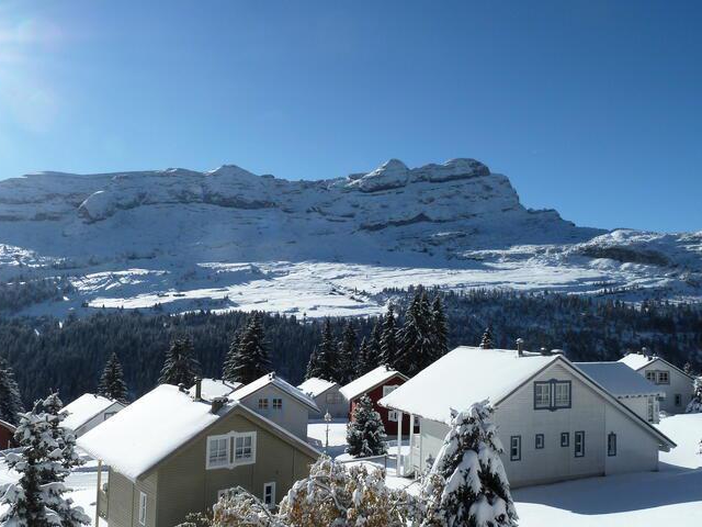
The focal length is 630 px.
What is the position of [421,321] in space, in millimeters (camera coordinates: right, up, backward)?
(7669, -6322, -68346)

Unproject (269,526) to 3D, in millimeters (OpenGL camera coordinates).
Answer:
(-1608, -5171, -12269)

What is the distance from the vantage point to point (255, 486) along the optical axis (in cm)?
2372

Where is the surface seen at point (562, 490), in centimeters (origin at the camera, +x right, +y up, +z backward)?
(904, -973, -2710)

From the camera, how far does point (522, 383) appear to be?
27.7m

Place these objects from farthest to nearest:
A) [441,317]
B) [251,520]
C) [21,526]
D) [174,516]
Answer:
[441,317]
[174,516]
[21,526]
[251,520]

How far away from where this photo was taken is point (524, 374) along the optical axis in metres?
28.3

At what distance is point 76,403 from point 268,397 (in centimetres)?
3335

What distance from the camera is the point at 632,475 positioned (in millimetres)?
29488

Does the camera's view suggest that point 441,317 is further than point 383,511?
Yes

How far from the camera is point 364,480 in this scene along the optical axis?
12461mm

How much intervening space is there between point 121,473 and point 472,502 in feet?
49.7

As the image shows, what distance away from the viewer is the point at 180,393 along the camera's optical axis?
1038 inches

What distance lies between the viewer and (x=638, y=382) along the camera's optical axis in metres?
42.8

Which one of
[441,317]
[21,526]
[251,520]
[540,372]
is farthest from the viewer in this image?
[441,317]

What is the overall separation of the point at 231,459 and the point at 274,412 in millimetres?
27416

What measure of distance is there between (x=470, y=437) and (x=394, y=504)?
291cm

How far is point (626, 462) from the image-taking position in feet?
99.5

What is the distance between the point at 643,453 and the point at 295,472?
17.4 m

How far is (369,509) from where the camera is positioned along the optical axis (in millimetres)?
12189

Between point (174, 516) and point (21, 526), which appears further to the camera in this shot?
point (174, 516)

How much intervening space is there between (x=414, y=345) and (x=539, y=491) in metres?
40.4

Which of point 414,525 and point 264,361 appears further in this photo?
point 264,361
